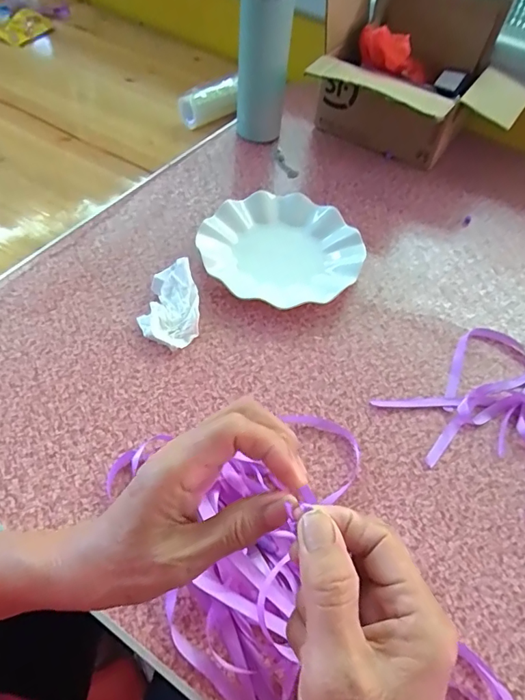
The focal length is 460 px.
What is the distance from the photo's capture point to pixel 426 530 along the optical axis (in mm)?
378

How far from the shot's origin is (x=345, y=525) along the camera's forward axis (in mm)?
221

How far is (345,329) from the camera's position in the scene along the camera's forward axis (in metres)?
0.50

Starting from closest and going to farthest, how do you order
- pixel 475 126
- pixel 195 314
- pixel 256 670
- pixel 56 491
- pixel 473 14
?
1. pixel 256 670
2. pixel 56 491
3. pixel 195 314
4. pixel 473 14
5. pixel 475 126

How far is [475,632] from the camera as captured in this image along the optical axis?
0.34 meters

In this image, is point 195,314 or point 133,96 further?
point 133,96

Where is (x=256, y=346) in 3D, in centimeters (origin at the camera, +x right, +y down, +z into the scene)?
(-0.6, -0.4, 47.3)

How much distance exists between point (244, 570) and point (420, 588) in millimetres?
161

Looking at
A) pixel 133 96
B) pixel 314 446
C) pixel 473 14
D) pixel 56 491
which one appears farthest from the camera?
pixel 133 96

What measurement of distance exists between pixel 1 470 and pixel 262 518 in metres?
0.26

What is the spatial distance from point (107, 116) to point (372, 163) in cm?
45.7

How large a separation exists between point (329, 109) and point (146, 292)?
0.42 metres

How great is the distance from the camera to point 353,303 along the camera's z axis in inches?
20.31

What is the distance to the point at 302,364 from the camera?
46.4 cm

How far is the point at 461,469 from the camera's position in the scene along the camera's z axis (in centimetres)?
41.1

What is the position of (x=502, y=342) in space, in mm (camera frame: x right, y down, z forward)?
(256, -8, 495)

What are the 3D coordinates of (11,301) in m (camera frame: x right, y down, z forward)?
(-0.263, -0.051, 0.485)

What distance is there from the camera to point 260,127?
0.66 m

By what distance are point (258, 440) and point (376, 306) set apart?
1.077 ft

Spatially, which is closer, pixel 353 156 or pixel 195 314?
pixel 195 314

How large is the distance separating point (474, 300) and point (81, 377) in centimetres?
43.5

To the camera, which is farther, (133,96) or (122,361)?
(133,96)

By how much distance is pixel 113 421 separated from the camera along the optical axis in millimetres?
411
